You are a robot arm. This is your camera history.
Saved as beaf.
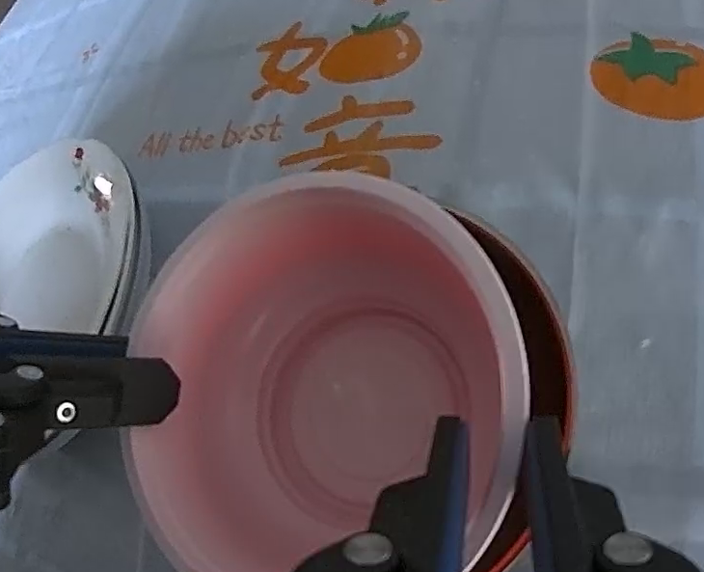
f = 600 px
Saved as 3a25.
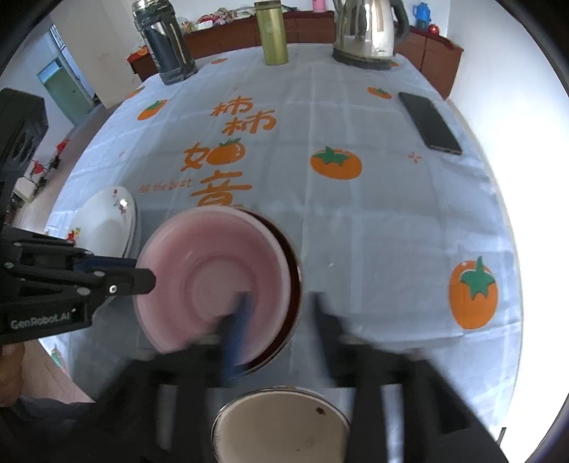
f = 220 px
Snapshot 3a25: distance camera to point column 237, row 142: 28.5 cm.
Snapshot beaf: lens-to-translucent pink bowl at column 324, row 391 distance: 19.5 cm.
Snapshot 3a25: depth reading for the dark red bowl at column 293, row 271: 14.1 cm.
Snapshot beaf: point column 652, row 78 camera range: 23.2 cm.
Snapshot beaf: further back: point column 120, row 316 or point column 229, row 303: Point column 120, row 316.
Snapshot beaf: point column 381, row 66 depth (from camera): 29.2 cm.
